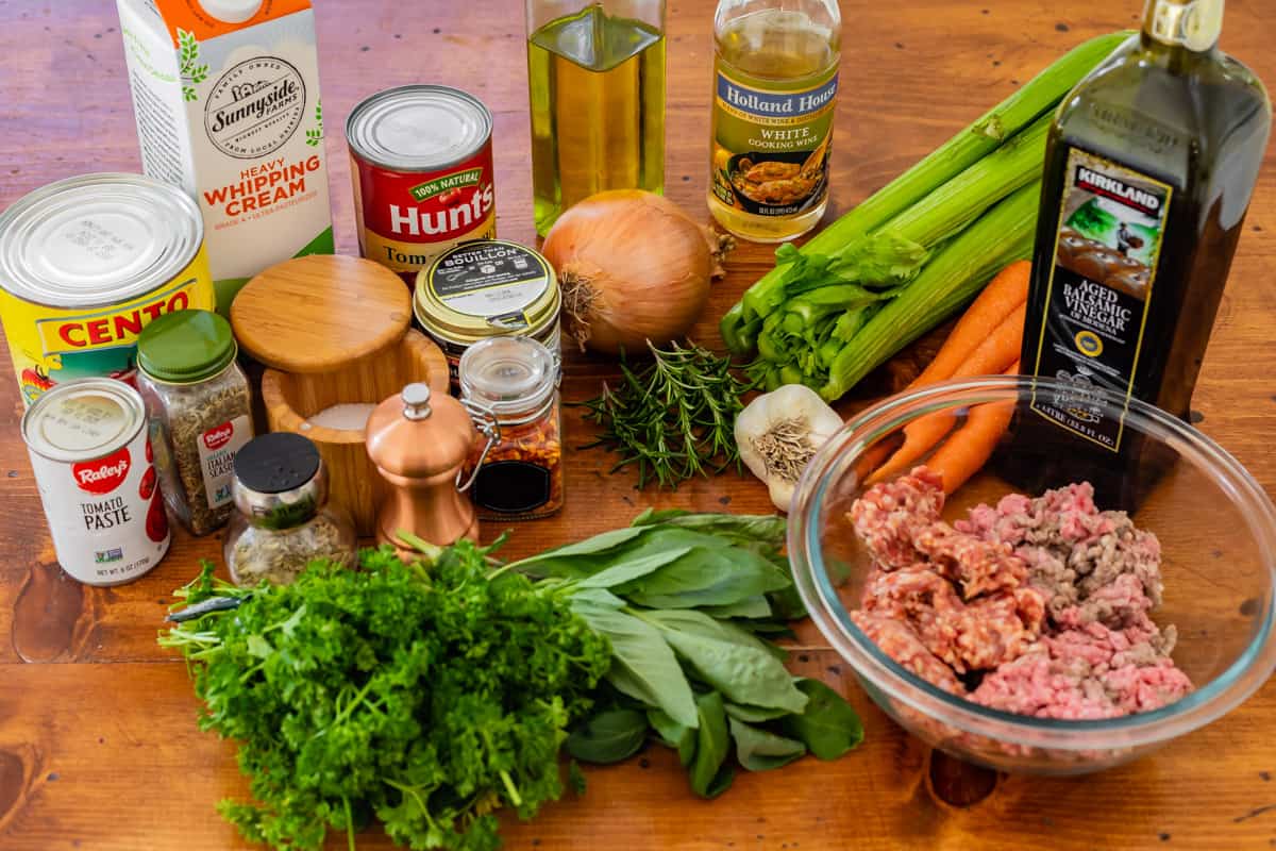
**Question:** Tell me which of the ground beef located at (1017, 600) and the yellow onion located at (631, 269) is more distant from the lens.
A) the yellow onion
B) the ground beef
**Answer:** A) the yellow onion

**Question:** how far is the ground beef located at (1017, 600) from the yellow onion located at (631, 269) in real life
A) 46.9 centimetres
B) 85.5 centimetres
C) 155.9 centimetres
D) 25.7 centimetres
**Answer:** D) 25.7 centimetres

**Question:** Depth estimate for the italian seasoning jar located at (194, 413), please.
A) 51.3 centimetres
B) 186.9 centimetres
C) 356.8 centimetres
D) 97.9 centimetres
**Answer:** D) 97.9 centimetres

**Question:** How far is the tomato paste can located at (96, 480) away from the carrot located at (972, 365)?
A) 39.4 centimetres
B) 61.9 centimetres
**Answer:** A) 39.4 centimetres

